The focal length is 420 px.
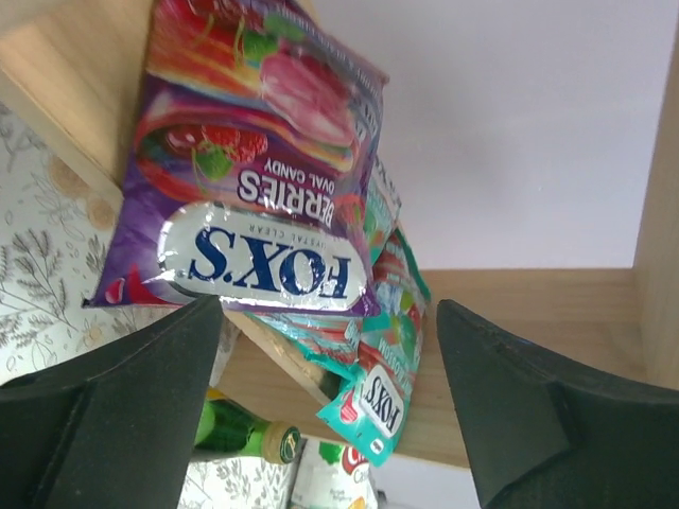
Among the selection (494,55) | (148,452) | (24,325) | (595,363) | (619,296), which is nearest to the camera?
(148,452)

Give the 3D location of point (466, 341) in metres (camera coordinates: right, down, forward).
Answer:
(0.039, 0.024, 0.119)

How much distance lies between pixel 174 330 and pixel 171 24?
12.2 centimetres

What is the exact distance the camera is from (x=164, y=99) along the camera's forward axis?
152mm

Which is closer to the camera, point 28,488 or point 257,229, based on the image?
point 28,488

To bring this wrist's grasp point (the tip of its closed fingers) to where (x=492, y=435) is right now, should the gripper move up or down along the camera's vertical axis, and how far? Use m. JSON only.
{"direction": "down", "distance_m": 0.025}

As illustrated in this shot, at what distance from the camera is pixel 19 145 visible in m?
0.309

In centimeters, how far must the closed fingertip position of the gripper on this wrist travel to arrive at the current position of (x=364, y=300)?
5.8

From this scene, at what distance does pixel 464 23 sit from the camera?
0.398m

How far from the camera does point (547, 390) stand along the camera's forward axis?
0.243 ft

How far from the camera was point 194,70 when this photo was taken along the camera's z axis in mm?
156

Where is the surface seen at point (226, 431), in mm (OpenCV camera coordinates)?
(-77, 127, 305)

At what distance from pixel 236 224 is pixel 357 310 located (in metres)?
0.076

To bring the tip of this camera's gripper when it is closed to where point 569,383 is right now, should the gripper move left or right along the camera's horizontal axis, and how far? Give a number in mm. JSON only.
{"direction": "right", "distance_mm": 44}

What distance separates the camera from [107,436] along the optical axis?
7.7 cm

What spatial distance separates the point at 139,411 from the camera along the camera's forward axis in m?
0.090

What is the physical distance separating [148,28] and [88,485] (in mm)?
160

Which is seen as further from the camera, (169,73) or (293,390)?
(293,390)

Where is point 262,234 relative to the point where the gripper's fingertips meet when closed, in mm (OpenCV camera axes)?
(-25, -27, 12)

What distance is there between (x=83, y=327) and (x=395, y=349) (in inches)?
10.24

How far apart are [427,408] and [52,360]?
31.6cm

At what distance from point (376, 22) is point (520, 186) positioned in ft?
0.807

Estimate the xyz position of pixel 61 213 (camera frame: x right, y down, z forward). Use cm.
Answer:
(-21.9, -3.6, 33.4)

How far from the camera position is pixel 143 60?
0.159 metres

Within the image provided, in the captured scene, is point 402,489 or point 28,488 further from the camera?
point 402,489

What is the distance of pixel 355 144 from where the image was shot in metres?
0.201

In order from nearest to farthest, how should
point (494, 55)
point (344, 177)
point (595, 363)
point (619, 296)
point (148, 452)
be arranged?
point (148, 452) < point (344, 177) < point (595, 363) < point (619, 296) < point (494, 55)
